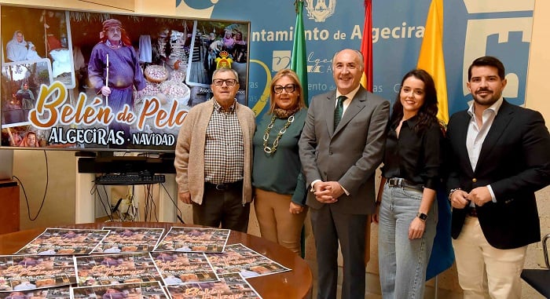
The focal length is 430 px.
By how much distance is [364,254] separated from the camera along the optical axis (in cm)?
247

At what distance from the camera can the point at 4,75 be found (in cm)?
303

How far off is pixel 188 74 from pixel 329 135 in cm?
132

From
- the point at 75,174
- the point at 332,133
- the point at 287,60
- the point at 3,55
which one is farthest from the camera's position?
the point at 75,174

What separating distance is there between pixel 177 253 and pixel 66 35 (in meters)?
2.15

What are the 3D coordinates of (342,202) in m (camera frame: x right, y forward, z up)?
(0.37, 2.38, -0.29)

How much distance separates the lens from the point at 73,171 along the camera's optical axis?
484cm

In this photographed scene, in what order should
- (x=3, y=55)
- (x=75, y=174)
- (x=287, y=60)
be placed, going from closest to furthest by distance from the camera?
(x=3, y=55), (x=287, y=60), (x=75, y=174)

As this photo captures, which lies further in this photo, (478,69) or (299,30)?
(299,30)

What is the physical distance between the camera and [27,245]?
5.70 ft

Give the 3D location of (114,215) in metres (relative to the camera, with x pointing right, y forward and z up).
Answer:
(-1.77, 4.79, -0.73)

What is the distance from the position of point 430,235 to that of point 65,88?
8.54ft

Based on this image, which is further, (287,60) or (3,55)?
(287,60)

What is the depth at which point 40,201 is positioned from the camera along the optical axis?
4.62 meters

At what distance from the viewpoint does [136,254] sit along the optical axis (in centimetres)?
165

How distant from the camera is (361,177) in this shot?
2.31 metres

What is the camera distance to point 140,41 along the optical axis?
3146 mm

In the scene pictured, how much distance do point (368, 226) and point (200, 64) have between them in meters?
1.69

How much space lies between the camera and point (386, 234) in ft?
7.47

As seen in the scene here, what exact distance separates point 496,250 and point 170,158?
7.44 feet

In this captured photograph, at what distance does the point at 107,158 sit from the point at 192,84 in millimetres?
839

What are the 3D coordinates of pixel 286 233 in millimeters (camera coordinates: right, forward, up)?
(70, 2680, -518)

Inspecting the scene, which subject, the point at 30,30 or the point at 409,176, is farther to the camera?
the point at 30,30
